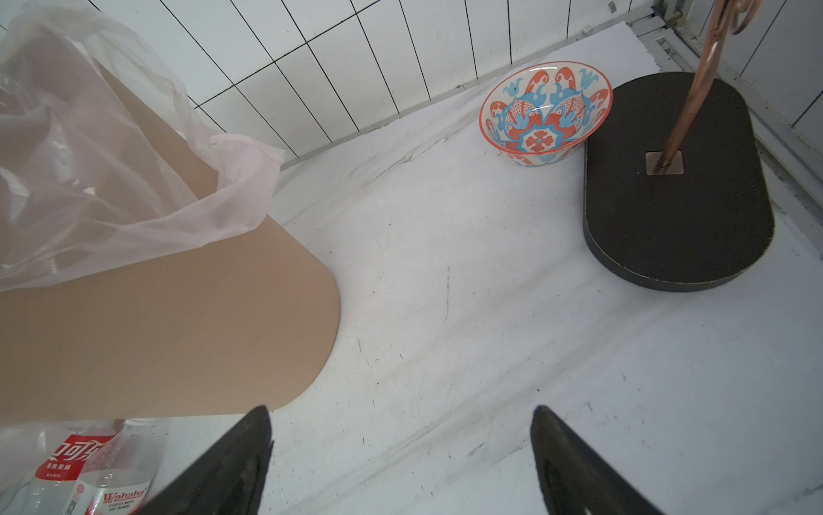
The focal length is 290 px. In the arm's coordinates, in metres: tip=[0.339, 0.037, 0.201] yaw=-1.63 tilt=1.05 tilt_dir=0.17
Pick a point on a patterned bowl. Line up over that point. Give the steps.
Patterned bowl: pixel (545, 112)
Where the gripper would land: (484, 436)
Offset right in the picture ≈ 0.119 m
Offset up in the picture ≈ 0.314 m
Picture right, in the arm's axes = (cos(yaw), sin(yaw)) = (cos(-1.63), sin(-1.63)) = (-0.059, -0.998)
Picture up, in the arm's axes = (-sin(yaw), cos(yaw)) = (0.998, -0.059)
Move = offset right * picture right + offset up * picture up = 0.119 * (-0.059, -0.998) + 0.314 * (0.998, -0.059) = (0.306, -0.137) m
Target = tip + move = (0.339, 0.037) + (0.306, -0.137) = (0.645, -0.100) m
Length of the move = sqrt(0.306^2 + (-0.137)^2) = 0.335 m
Lined up before moving (within 0.02 m)? 0.335 >= 0.02, so no
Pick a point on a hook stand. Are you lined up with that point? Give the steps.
Hook stand: pixel (676, 187)
Where the gripper would land: (484, 436)
Offset right in the picture ≈ 0.194 m
Offset up in the picture ≈ 0.178 m
Picture right, in the arm's axes = (cos(yaw), sin(yaw)) = (cos(-1.63), sin(-1.63)) = (-0.059, -0.998)
Picture up, in the arm's axes = (-sin(yaw), cos(yaw)) = (0.998, -0.059)
Move = offset right * picture right + offset up * picture up = 0.194 * (-0.059, -0.998) + 0.178 * (0.998, -0.059) = (0.166, -0.204) m
Target = tip + move = (0.339, 0.037) + (0.166, -0.204) = (0.505, -0.167) m
Length of the move = sqrt(0.166^2 + (-0.204)^2) = 0.263 m
Lined up (within 0.02 m)? 0.263 >= 0.02, so no
